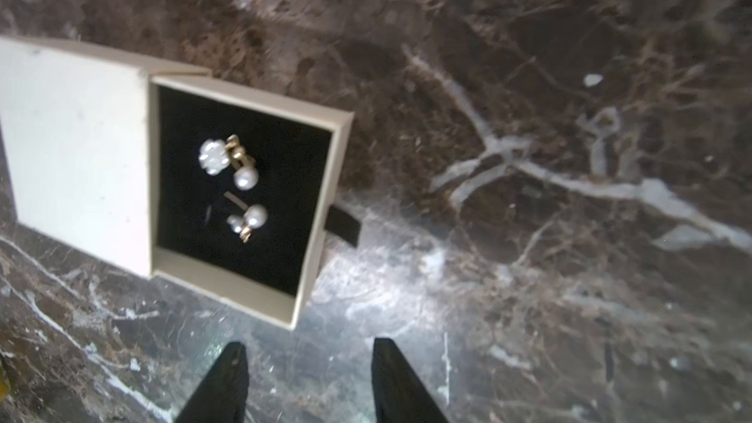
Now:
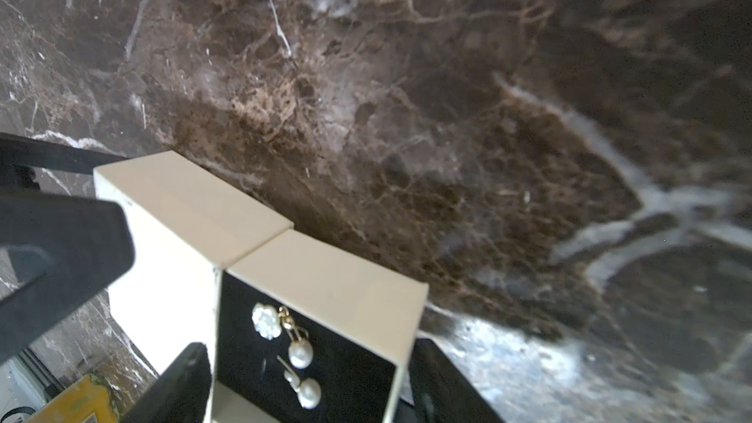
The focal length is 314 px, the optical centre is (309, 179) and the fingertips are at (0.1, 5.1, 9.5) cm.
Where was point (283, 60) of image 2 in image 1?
[236, 11]
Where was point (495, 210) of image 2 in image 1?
[396, 151]
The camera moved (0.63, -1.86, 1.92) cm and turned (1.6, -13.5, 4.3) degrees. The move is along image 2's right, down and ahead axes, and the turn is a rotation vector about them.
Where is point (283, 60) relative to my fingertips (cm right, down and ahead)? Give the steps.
In image 1: (236, 11)
Lens distortion: small, but non-square pixels can throw off triangulation
Depth by eye ≈ 11.3 cm
Right of the camera ≈ -1.0 cm
Down from the camera ≈ -4.0 cm
From the fingertips = (right, down, depth) - fingertips = (-1.0, -4.0, 11.3) - (0.1, 5.1, 9.5) = (-1.1, -9.1, 1.8) cm
Would the fingertips close on that exact spot? no
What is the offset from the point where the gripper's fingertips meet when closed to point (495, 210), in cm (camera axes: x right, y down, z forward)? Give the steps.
In image 1: (396, 151)
Lens distortion: small, but non-square pixels can throw off triangulation
Depth by eye ≈ 9.1 cm
Right of the camera = (x - centre x) × depth / focal length = (495 - 309) × 9.1 / 314 = 5.4 cm
Down from the camera = (y - centre y) × depth / focal length = (210 - 179) × 9.1 / 314 = 0.9 cm
From the fingertips = (right, down, depth) - fingertips = (5.4, 0.9, 9.1) - (0.1, 5.1, 9.5) = (5.3, -4.2, -0.4) cm
Would the fingertips close on that exact spot? no
